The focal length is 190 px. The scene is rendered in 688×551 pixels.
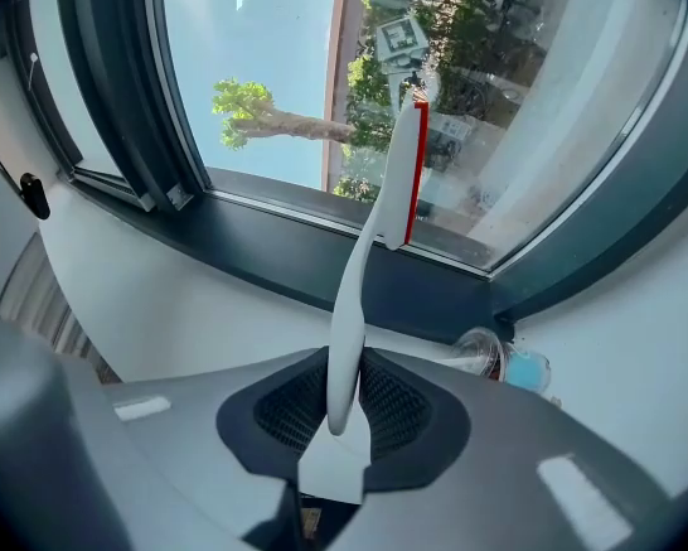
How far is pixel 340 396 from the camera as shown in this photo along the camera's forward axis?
0.10 metres

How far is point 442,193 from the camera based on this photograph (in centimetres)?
22.1

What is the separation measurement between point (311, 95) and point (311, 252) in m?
0.21

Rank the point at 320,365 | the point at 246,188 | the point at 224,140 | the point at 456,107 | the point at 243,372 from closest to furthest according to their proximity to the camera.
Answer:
the point at 243,372 < the point at 320,365 < the point at 456,107 < the point at 224,140 < the point at 246,188

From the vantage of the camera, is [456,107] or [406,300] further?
[406,300]

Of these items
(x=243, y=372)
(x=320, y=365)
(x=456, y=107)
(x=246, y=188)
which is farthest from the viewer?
(x=246, y=188)

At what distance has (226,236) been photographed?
0.29m

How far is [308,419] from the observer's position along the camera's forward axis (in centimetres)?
8.8

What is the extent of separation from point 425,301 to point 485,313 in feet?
0.36

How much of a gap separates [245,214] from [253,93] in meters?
0.19

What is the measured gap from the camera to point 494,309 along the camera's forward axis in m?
0.25

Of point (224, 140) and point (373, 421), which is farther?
point (224, 140)

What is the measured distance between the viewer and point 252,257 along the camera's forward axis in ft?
0.90

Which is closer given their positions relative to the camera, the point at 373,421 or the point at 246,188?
the point at 373,421

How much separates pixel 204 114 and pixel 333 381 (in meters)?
0.39

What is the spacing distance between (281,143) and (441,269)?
31.6cm

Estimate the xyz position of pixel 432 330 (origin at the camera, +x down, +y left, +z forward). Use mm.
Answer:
(81, -125, 252)

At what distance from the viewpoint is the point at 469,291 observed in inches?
10.87

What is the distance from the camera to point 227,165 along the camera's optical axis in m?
0.29

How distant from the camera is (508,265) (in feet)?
0.79

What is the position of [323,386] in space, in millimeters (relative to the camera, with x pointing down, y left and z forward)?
(62, 12, 99)

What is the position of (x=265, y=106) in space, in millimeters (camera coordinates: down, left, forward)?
(-217, 107, 185)

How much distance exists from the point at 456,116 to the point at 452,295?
24.5 cm
